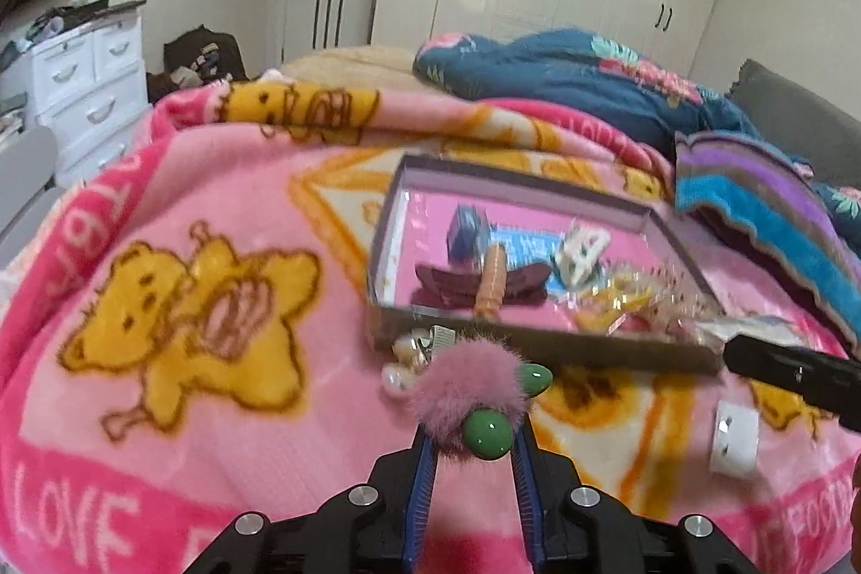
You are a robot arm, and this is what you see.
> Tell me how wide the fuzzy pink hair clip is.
Approx. 0.033 m
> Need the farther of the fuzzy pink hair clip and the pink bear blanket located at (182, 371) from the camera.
The pink bear blanket
